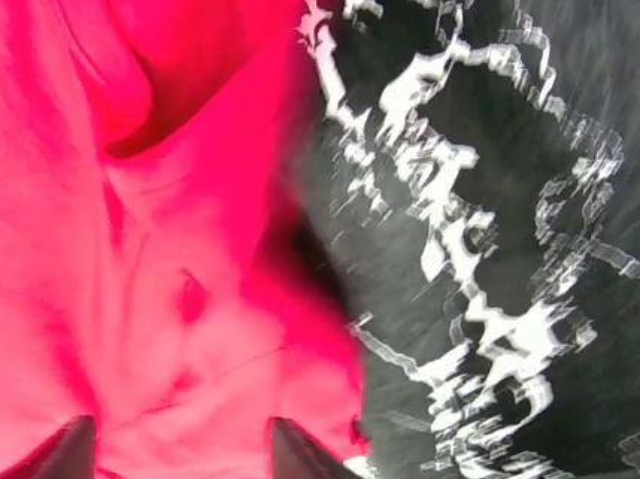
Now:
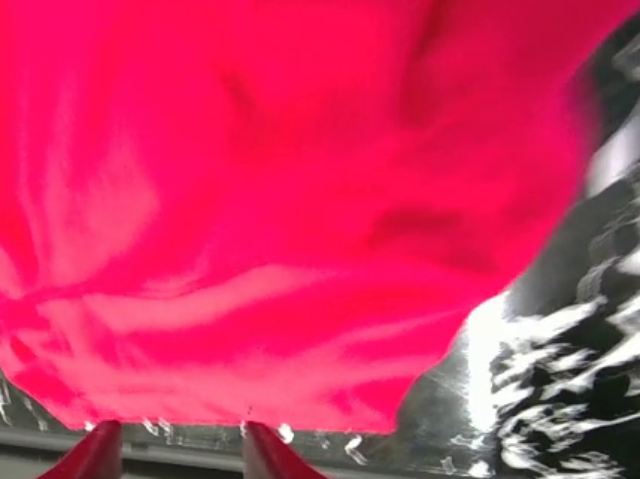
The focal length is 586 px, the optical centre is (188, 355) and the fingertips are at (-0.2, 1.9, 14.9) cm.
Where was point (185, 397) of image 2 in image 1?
[225, 478]
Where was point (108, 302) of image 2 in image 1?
[154, 419]
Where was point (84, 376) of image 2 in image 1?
out of view
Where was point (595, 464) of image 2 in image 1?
[527, 462]
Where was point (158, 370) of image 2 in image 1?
[200, 461]
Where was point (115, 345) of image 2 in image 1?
[170, 451]
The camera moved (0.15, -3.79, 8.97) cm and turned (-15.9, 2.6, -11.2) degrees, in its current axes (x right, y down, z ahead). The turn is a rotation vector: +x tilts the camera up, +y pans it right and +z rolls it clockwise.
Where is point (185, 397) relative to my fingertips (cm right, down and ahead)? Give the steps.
In image 1: (225, 478)
Lens distortion: small
Corrected for the turn = (225, 478) rotated by (15.9, -2.6, 11.2) degrees = (190, 317)
Parallax in y = 317 - 397 = -80 px
Pixels from centre = 317 - 355 = -38 px
Depth = (focal length × move down - pixels from centre × move ahead) / parallax = (586 × (-3.79) - (-38) × 8.97) / (-80) = (-2220.94 - (-340.86)) / (-80) = -1880.08 / (-80) = 23.5 cm
Right of the camera = (x - centre x) × depth / focal length = (185 - 188) × 23.5 / 586 = -0.1 cm
Down from the camera = (y - centre y) × depth / focal length = (397 - 355) × 23.5 / 586 = 1.7 cm
Offset = (right, down, depth) - fingertips = (-0.1, 1.7, 23.5) - (-0.2, 1.9, 14.9) = (0.1, -0.2, 8.6) cm
Between the fingers? no
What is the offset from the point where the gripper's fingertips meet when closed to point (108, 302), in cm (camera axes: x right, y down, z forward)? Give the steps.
In image 1: (154, 419)
Lens distortion: small
Corrected for the turn = (154, 419) rotated by (15.9, -2.6, 11.2) degrees = (131, 245)
Parallax in y = 245 - 302 = -57 px
Pixels from centre = 245 - 355 = -110 px
Depth = (focal length × move down - pixels from centre × move ahead) / parallax = (586 × (-3.79) - (-110) × 8.97) / (-57) = (-2220.94 - (-986.7)) / (-57) = -1234.24 / (-57) = 21.7 cm
Right of the camera = (x - centre x) × depth / focal length = (108 - 188) × 21.7 / 586 = -3.0 cm
Down from the camera = (y - centre y) × depth / focal length = (302 - 355) × 21.7 / 586 = -2.0 cm
Offset = (right, down, depth) - fingertips = (-3.0, -2.0, 21.7) - (-0.2, 1.9, 14.9) = (-2.8, -3.9, 6.8) cm
Between the fingers? no
